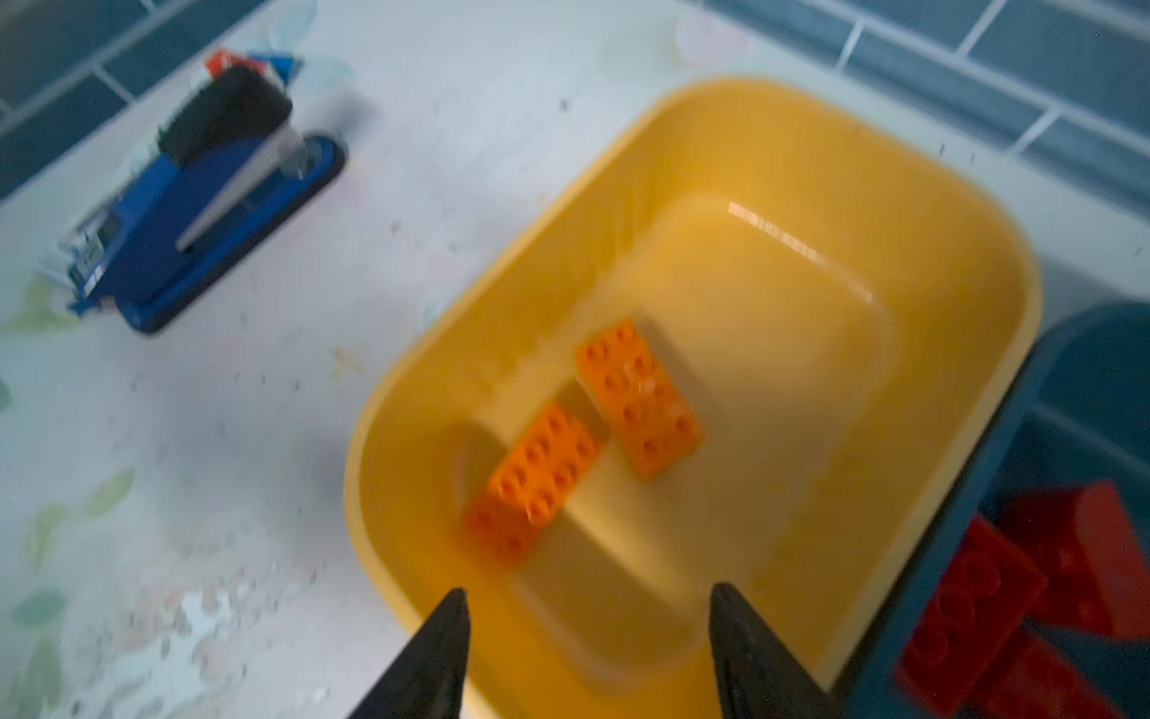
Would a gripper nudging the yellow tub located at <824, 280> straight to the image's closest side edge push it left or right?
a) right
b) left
a) right
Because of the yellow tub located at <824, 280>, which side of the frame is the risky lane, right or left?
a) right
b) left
a) right
